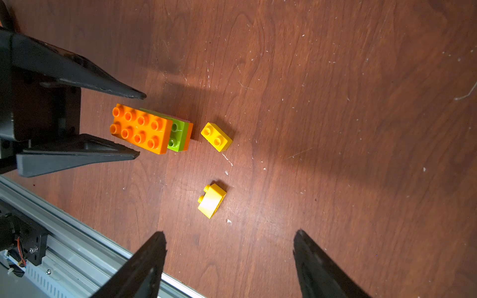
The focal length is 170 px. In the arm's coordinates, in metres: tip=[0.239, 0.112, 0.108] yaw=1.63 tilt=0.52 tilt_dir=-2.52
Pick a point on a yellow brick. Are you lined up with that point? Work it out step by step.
Yellow brick: at (217, 136)
Spot straight below the gripper: (257, 191)
Offset right in the picture ≈ -0.042 m
Offset up in the picture ≈ 0.058 m
Picture right, in the arm's axes = (cos(yaw), sin(yaw)) = (cos(1.63), sin(1.63)) = (-0.059, 0.998)
Picture up, in the arm's axes = (-sin(yaw), cos(yaw)) = (-0.998, -0.059)
Move = offset right × picture right + offset up × picture up = -0.042 × (-0.059, 0.998) + 0.058 × (-0.998, -0.059) = (-0.055, -0.045) m
Goal = tip + move = (0.239, 0.112) + (-0.055, -0.045) = (0.184, 0.067) m
Length of the move = √((-0.055)² + (-0.045)²) = 0.071 m
Lined up (within 0.02 m)? 0.071 ≥ 0.02, so no
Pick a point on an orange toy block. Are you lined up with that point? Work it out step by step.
Orange toy block: at (152, 131)
Spot straight below the gripper: (257, 191)
Offset right in the picture ≈ -0.093 m
Offset up in the picture ≈ 0.062 m
Picture right, in the arm's axes = (cos(yaw), sin(yaw)) = (cos(1.63), sin(1.63)) = (-0.059, 0.998)
Picture up, in the arm's axes = (-sin(yaw), cos(yaw)) = (-0.998, -0.059)
Move = offset right × picture right + offset up × picture up = -0.093 × (-0.059, 0.998) + 0.062 × (-0.998, -0.059) = (-0.056, -0.096) m
Goal = tip + move = (0.239, 0.112) + (-0.056, -0.096) = (0.183, 0.016) m
Length of the move = √((-0.056)² + (-0.096)²) = 0.111 m
Lined up (within 0.02 m)? 0.111 ≥ 0.02, so no
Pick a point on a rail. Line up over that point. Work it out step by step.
Rail: at (77, 232)
Spot straight below the gripper: (257, 191)
Offset right in the picture ≈ -0.332 m
Offset up in the picture ≈ -0.105 m
Picture right, in the arm's axes = (cos(yaw), sin(yaw)) = (cos(1.63), sin(1.63)) = (-0.059, 0.998)
Picture up, in the arm's axes = (-sin(yaw), cos(yaw)) = (-0.998, -0.059)
Move = offset right × picture right + offset up × picture up = -0.332 × (-0.059, 0.998) + (-0.105) × (-0.998, -0.059) = (0.124, -0.325) m
Goal = tip + move = (0.239, 0.112) + (0.124, -0.325) = (0.363, -0.213) m
Length of the move = √(0.124² + (-0.325)²) = 0.348 m
Already lined up (within 0.02 m)? 0.348 ≥ 0.02, so no
